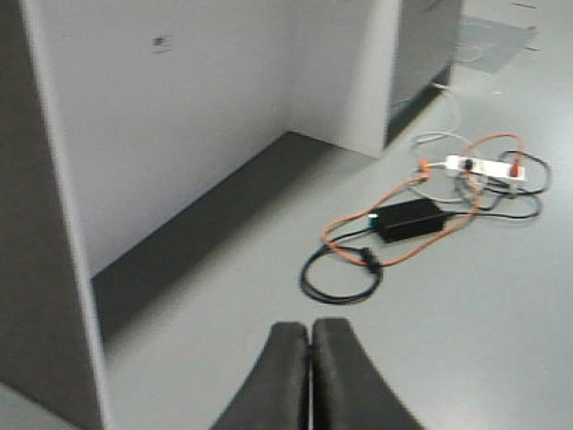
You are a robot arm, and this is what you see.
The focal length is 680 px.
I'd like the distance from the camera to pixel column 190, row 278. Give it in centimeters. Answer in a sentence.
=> In this image, the depth of pixel column 190, row 278 is roughly 151.0 cm.
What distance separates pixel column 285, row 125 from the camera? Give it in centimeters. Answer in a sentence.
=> The distance from the camera to pixel column 285, row 125 is 208.3 cm.
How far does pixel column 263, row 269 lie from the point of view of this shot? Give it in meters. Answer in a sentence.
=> From the viewpoint of this photo, pixel column 263, row 269 is 1.544 m away.
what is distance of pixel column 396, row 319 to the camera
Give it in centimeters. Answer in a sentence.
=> The camera is separated from pixel column 396, row 319 by 142.9 cm.
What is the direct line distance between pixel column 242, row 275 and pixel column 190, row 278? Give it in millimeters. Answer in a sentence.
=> The direct distance between pixel column 242, row 275 and pixel column 190, row 278 works out to 115 mm.
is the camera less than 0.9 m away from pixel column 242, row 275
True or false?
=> False
